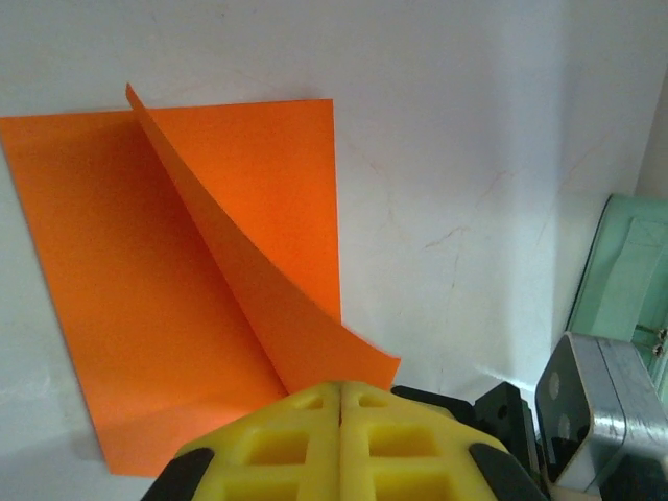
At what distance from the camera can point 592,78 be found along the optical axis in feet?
1.12

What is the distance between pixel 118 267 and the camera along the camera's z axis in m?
0.11

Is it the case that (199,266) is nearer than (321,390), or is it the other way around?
(321,390)

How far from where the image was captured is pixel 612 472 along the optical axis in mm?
124

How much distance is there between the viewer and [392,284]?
0.21 m

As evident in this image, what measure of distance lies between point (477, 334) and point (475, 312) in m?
0.02

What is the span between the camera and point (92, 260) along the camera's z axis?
0.11 metres

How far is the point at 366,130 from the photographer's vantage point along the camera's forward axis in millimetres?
169

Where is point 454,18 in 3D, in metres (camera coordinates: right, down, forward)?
(0.057, -0.110, 0.194)

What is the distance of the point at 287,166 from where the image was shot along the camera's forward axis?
14.5 cm

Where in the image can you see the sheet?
[157,261]

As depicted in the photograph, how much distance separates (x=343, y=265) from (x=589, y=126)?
312 mm

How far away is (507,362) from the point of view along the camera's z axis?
0.35m

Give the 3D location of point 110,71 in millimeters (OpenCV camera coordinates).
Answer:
(-56, -45, 102)

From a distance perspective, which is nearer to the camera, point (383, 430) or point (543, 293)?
point (383, 430)

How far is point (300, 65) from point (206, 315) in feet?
0.30

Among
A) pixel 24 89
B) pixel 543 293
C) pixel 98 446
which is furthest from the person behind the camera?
pixel 543 293

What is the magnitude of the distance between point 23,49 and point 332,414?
10.2 cm
